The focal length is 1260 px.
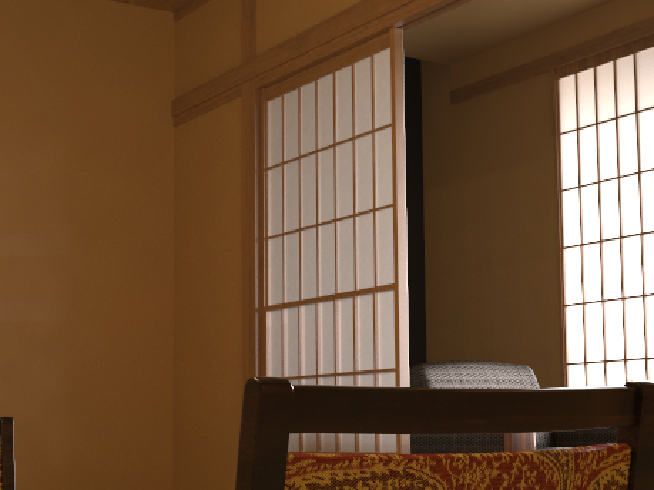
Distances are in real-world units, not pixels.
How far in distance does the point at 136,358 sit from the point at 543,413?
477 cm

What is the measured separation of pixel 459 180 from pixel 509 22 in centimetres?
101

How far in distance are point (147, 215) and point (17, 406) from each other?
1.06 meters

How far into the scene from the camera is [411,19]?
4489mm

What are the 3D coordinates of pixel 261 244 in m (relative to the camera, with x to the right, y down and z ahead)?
(-0.27, 0.00, 5.31)

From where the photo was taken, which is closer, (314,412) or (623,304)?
(314,412)

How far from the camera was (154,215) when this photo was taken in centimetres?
597

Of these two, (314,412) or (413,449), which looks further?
(413,449)

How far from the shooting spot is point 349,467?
43.1 inches

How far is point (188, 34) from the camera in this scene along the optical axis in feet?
19.7

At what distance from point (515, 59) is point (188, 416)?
251 centimetres

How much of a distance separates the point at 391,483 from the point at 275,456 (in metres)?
0.12

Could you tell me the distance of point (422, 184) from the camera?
284 inches

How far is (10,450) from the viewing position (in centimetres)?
329

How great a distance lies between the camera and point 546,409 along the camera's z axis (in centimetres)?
119

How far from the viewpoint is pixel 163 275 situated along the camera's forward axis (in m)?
5.95

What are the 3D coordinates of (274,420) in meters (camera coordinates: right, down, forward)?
(-0.04, 0.15, 1.05)

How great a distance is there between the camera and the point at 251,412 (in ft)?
3.47

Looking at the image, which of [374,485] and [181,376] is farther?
[181,376]

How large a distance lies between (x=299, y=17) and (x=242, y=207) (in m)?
0.85

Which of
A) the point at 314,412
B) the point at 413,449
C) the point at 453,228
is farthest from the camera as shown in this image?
the point at 453,228

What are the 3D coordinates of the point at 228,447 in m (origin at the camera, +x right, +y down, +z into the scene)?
(-0.42, 0.87, 5.40)

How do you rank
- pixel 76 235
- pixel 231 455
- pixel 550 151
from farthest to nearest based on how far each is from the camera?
pixel 550 151 → pixel 76 235 → pixel 231 455
